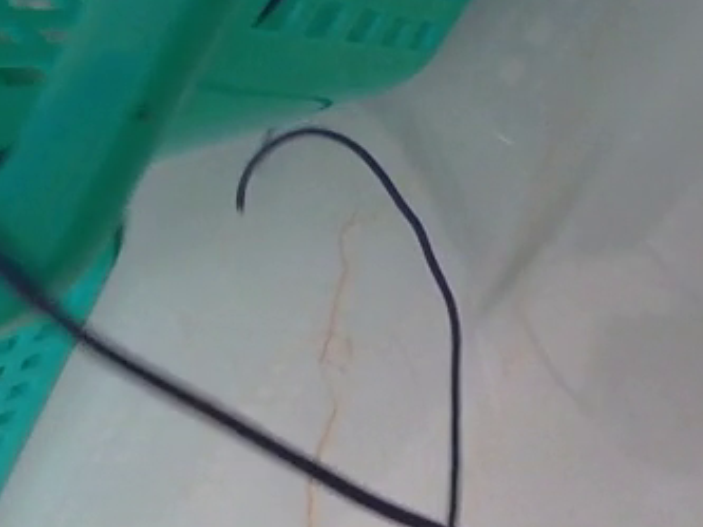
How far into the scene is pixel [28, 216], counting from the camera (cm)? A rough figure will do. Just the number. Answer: 8
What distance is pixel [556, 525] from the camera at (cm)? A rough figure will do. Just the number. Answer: 16
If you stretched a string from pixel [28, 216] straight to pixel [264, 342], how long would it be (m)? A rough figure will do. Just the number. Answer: 0.12
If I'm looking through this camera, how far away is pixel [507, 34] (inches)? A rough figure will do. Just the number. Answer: 6
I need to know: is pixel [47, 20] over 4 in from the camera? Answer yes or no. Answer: yes
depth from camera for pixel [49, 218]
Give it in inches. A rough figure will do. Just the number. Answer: 3
